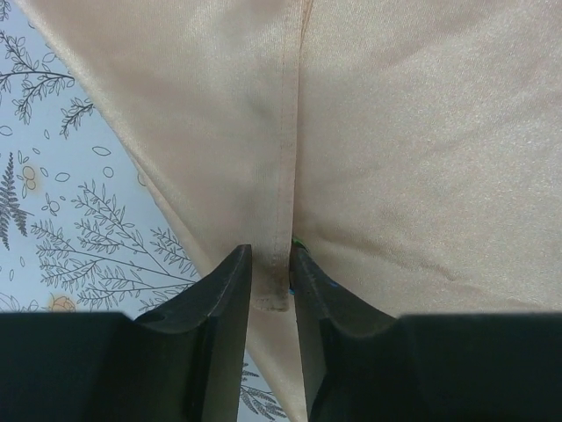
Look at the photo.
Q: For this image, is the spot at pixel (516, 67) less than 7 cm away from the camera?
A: no
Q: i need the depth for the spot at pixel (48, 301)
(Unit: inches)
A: 8.3 in
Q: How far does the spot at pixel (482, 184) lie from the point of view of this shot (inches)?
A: 5.1 in
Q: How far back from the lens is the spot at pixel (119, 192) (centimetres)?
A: 18.0 cm
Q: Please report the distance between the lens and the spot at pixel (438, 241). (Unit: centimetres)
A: 13.9 cm
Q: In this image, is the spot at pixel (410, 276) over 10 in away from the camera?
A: no
